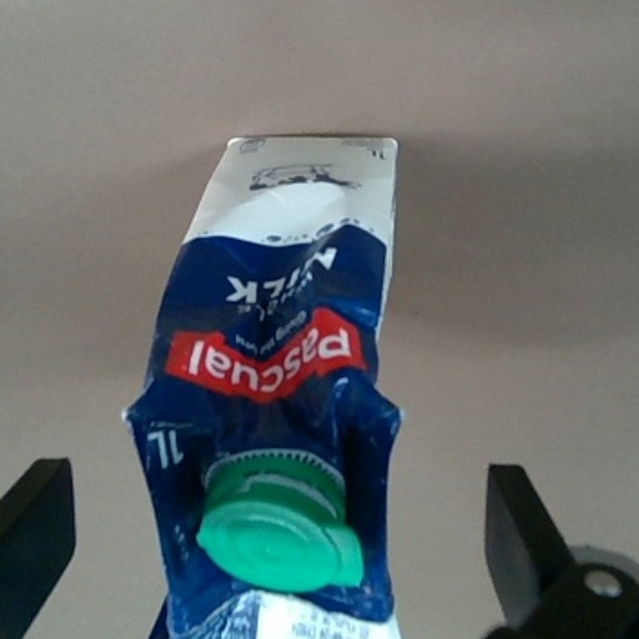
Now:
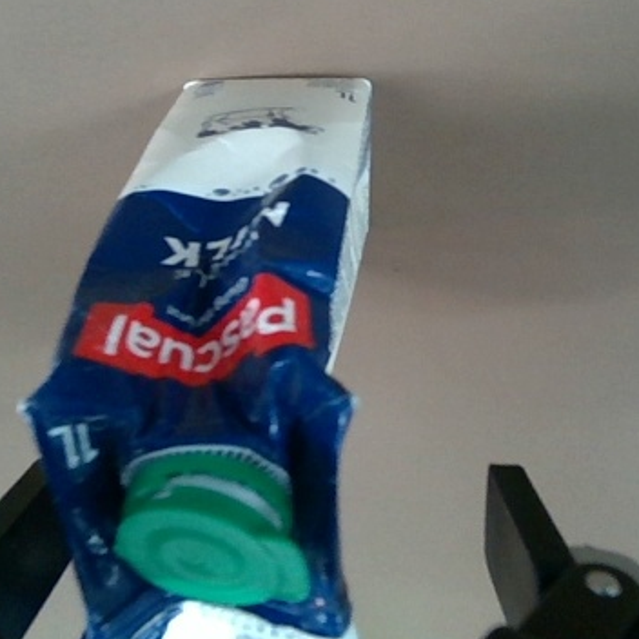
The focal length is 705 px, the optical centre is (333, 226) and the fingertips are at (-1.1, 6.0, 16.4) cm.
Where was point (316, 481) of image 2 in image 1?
[368, 483]
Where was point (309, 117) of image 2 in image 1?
[348, 173]
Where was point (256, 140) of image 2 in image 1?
[303, 194]
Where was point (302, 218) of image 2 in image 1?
[348, 262]
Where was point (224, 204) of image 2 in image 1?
[276, 249]
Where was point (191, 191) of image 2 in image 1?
[247, 237]
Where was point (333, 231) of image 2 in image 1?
[375, 274]
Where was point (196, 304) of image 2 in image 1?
[258, 334]
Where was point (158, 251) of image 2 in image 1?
[223, 289]
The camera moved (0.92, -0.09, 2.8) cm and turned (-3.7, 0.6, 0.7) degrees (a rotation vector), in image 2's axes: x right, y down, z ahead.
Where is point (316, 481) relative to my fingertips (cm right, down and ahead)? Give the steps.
Match in image 1: (368, 483)
Lens distortion: small
With the camera's turn undone = (368, 483) rotated by (3.7, -0.6, -0.7) degrees = (363, 432)
Shift in y = 432 − 481 = -49 px
Pixels from centre = 432 − 226 = 206 px
Depth = (focal length × move down − pixels from centre × move ahead) ÷ shift = (705 × (-0.09) − 206 × 2.8) ÷ (-49) = (-63.45 − 576.8) ÷ (-49) = -640.25 ÷ (-49) = 13.1 cm
Right of the camera = (x − centre x) × depth ÷ focal length = (316 − 333) × 13.1 ÷ 705 = -0.3 cm
Down from the camera = (y − centre y) × depth ÷ focal length = (481 − 226) × 13.1 ÷ 705 = 4.7 cm
Offset = (right, down, depth) − fingertips = (-0.3, 4.7, 13.1) − (-1.1, 6.0, 16.4) = (0.8, -1.3, -3.3) cm
Between the fingers? maybe
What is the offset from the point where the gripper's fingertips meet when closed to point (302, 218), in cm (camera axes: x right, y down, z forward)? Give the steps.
Match in image 1: (348, 262)
Lens distortion: small
With the camera's turn undone = (348, 262) rotated by (3.7, -0.6, -0.7) degrees = (341, 216)
Shift in x = 341 − 302 = 39 px
Pixels from centre = 341 − 333 = 8 px
Depth = (focal length × move right − pixels from centre × move ahead) ÷ shift = (705 × 0.92 − 8 × 2.8) ÷ 39 = (648.6 − 22.4) ÷ 39 = 626.2 ÷ 39 = 16.1 cm
Right of the camera = (x − centre x) × depth ÷ focal length = (302 − 333) × 16.1 ÷ 705 = -0.7 cm
Down from the camera = (y − centre y) × depth ÷ focal length = (218 − 226) × 16.1 ÷ 705 = -0.2 cm
Offset = (right, down, depth) − fingertips = (-0.7, -0.2, 16.1) − (-1.1, 6.0, 16.4) = (0.4, -6.2, -0.3) cm
Between the fingers? no
